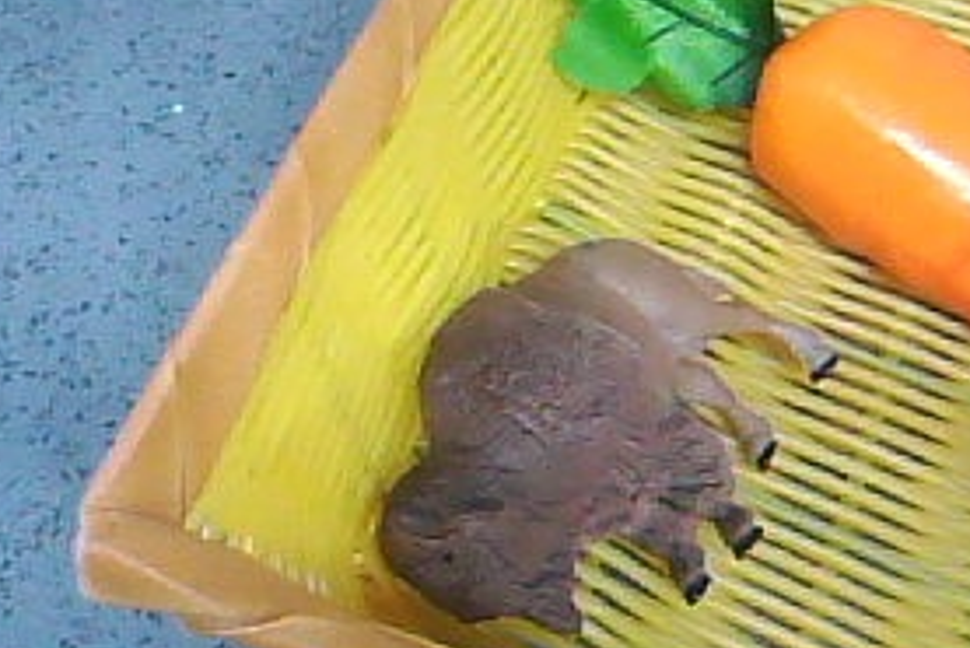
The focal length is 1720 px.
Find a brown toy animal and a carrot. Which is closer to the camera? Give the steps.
Brown toy animal: at (572, 380), depth ≈ 28.5 cm
Carrot: at (891, 134), depth ≈ 32.3 cm
Compare the depths: 28.5 < 32.3
Closer: brown toy animal
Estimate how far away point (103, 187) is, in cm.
35.8
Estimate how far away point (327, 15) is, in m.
0.388
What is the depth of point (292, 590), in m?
0.225
